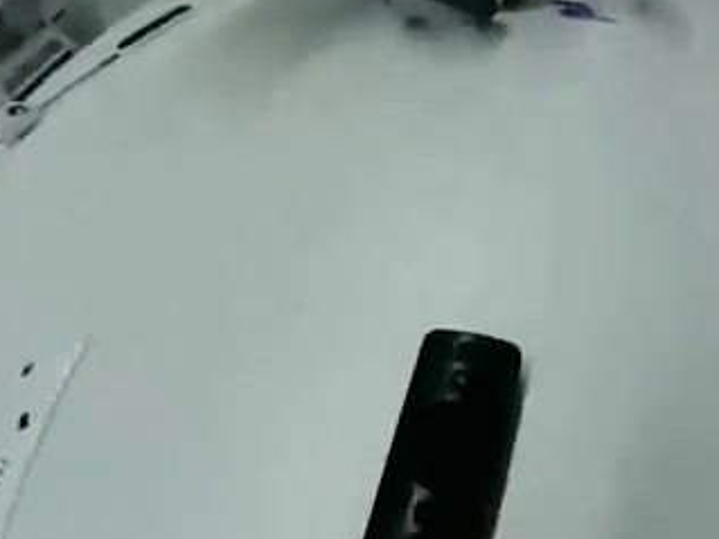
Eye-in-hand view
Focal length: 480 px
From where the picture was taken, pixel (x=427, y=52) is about 13.4 inches away.
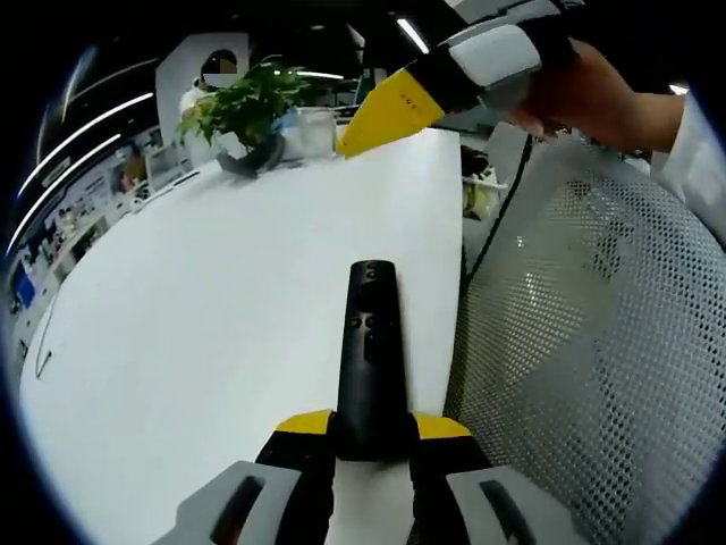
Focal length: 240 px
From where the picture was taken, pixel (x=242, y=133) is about 17.0 inches away.
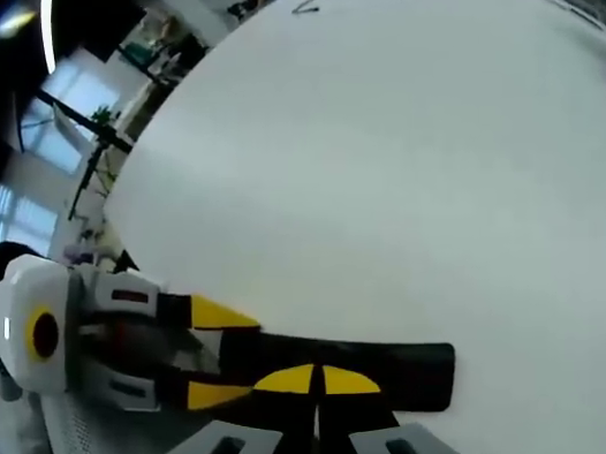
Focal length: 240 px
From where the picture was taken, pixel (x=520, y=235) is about 3.9 inches away.
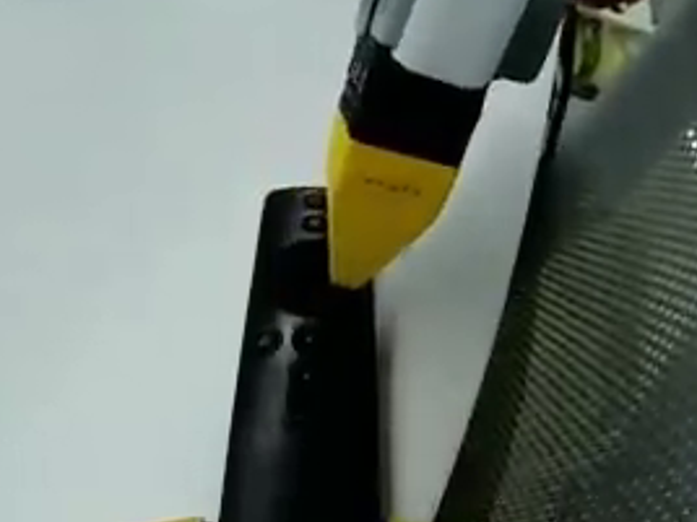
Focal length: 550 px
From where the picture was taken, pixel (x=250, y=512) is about 4.2 inches away.
